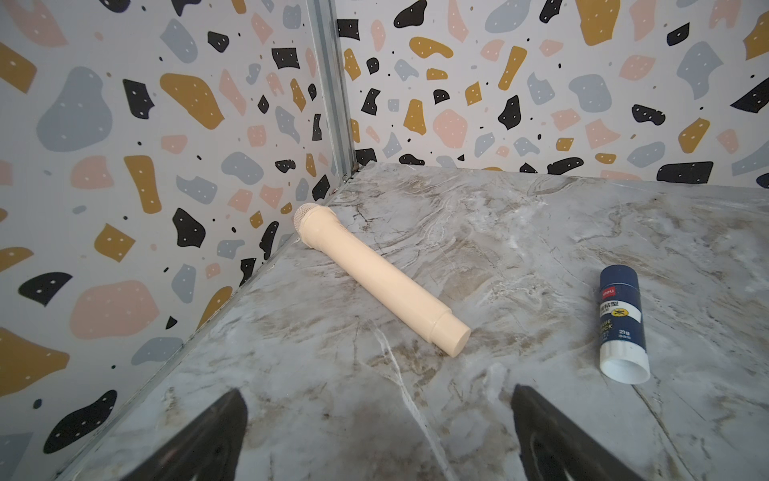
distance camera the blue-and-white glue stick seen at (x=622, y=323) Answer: The blue-and-white glue stick seen at (x=622, y=323) has a depth from the camera of 19.4 centimeters.
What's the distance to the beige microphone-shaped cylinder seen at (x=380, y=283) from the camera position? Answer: The beige microphone-shaped cylinder seen at (x=380, y=283) sits 24.0 centimeters from the camera.
